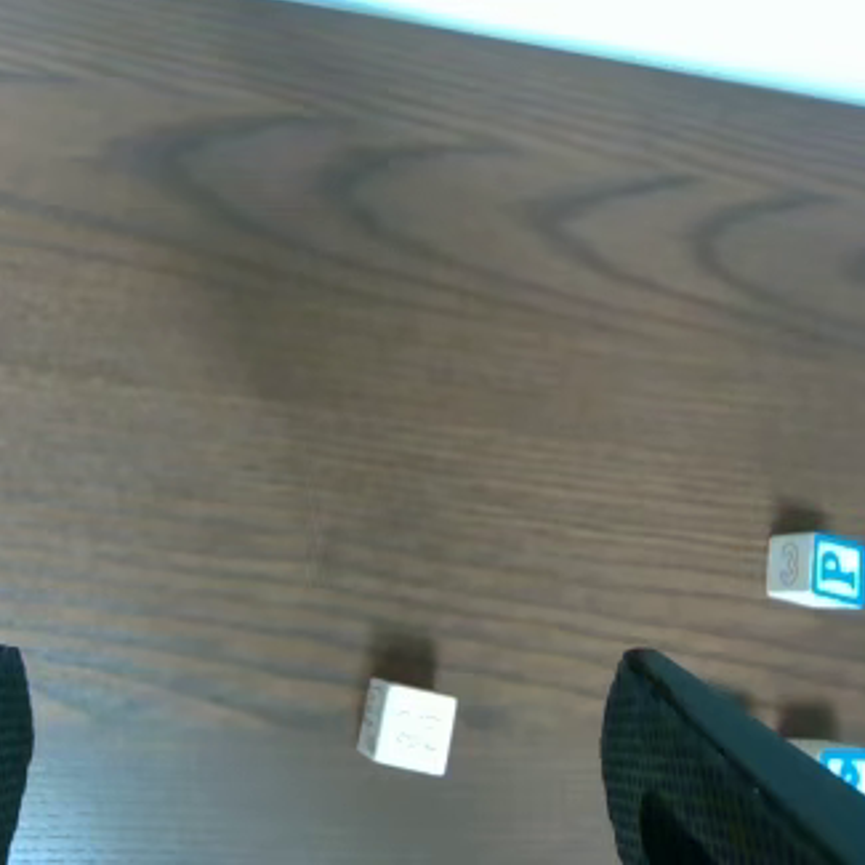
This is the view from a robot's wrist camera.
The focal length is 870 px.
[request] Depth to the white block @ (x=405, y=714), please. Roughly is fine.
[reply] Around 35 cm
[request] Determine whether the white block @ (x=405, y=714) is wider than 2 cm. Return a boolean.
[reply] True
